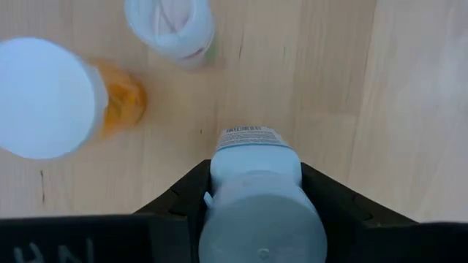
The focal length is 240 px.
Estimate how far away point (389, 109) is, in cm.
15.9
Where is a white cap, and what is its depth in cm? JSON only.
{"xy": [54, 98], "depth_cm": 8.8}
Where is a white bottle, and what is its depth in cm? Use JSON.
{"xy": [264, 226], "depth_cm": 6.7}
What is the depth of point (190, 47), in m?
0.100
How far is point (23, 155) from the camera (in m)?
0.090
